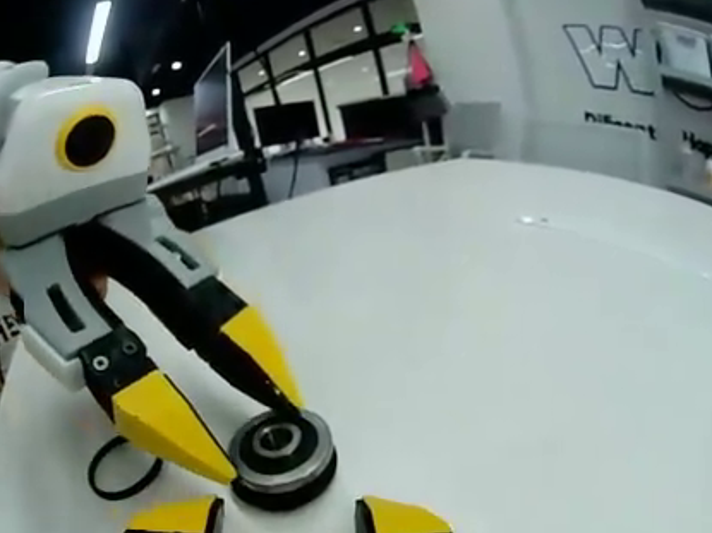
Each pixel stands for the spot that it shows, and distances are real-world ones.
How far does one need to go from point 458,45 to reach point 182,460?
250.3 centimetres

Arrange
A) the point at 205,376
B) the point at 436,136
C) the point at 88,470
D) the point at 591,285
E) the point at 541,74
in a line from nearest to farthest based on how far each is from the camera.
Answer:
the point at 88,470 < the point at 205,376 < the point at 591,285 < the point at 541,74 < the point at 436,136

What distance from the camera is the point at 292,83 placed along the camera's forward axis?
4295 mm

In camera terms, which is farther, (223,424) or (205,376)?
(205,376)

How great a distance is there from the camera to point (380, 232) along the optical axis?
1.390 feet

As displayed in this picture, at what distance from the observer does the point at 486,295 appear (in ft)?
0.839

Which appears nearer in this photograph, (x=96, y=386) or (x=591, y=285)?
(x=96, y=386)

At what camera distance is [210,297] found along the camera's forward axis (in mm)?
138

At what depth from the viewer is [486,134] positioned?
213.2cm

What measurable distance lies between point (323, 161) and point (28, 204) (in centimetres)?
211.1

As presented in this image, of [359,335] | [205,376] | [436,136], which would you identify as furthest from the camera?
[436,136]

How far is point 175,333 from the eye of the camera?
0.141m

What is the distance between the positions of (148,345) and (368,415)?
0.603 feet

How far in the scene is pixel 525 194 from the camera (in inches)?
22.21

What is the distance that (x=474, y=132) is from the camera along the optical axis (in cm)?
218.7

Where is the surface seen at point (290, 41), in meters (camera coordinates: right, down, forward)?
(-0.660, -2.867, 3.893)

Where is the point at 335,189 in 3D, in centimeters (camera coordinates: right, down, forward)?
(-4.0, -16.3, 75.3)

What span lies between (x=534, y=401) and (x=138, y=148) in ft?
0.699

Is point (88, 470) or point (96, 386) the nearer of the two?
point (96, 386)

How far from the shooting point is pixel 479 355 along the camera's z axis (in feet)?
0.627

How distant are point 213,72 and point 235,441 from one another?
2.617ft

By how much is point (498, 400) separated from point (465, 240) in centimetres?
23.4

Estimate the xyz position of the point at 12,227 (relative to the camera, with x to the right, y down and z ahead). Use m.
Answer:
(-0.123, -0.021, 0.089)
